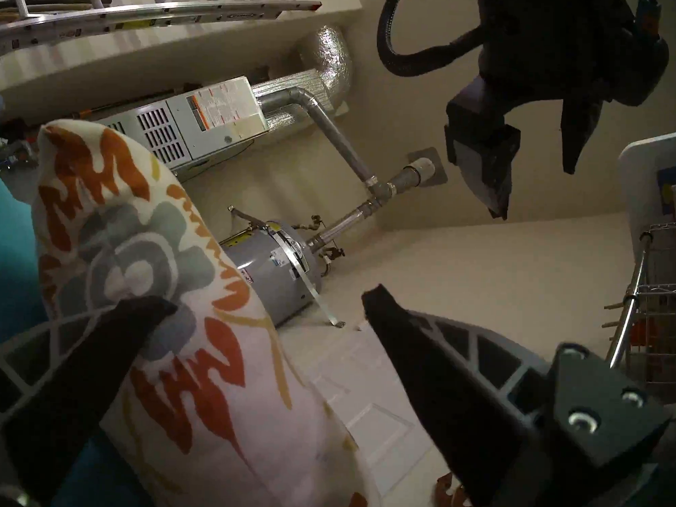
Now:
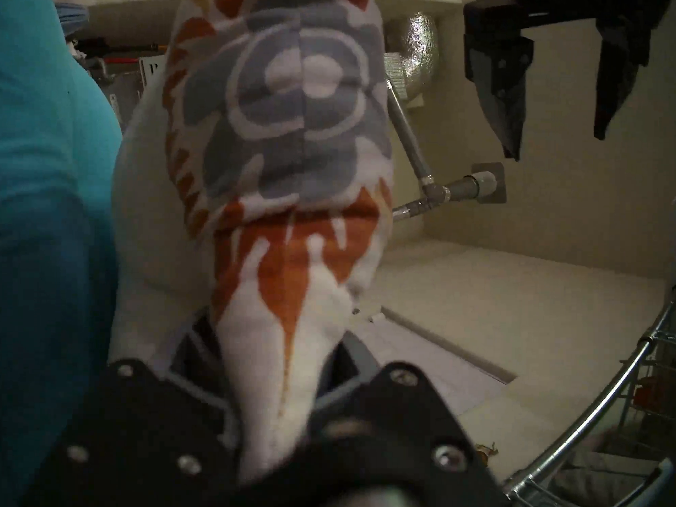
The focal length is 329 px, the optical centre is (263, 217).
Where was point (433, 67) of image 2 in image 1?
[350, 74]
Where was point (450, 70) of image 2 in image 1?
[364, 70]
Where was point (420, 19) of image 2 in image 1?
[327, 33]
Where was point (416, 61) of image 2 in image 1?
[332, 73]
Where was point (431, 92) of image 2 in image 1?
[352, 96]
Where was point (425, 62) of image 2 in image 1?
[341, 72]
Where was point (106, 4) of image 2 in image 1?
[18, 85]
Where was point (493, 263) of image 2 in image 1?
[452, 241]
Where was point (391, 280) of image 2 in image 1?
[364, 283]
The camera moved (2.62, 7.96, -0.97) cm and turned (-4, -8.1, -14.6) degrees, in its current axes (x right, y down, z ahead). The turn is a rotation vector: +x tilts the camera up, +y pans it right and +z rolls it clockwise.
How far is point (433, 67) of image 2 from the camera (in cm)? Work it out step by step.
In image 1: (350, 74)
Lens distortion: too large to triangulate
Depth by eye ≈ 223.6 cm
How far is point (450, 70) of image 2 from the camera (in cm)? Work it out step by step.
In image 1: (364, 70)
Lens distortion: too large to triangulate
Depth by eye ≈ 227.4 cm
